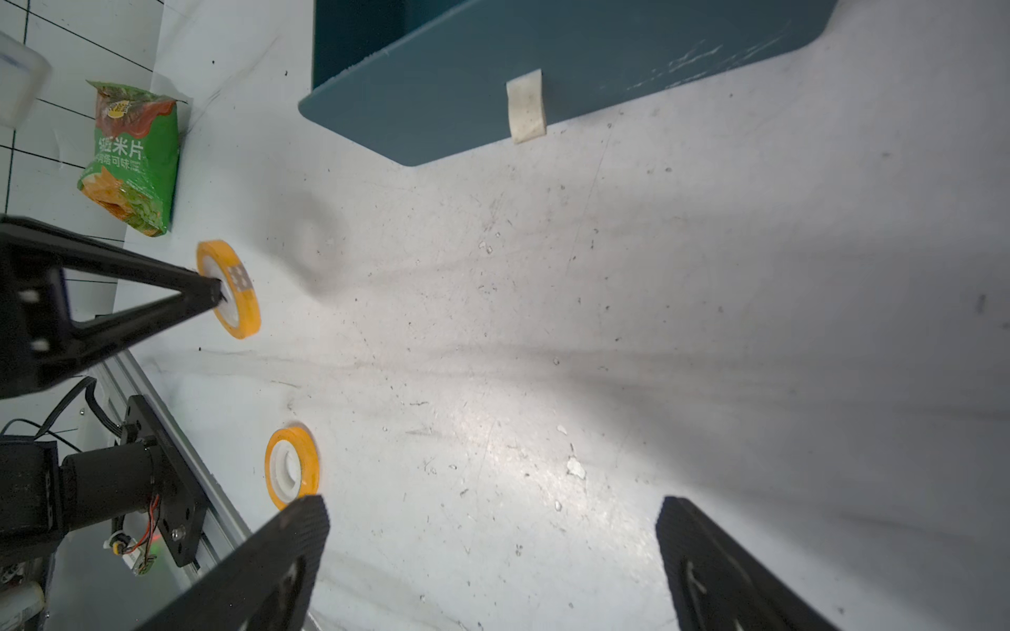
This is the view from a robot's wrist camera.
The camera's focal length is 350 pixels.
Width across the green snack bag, please.
8.6 cm.
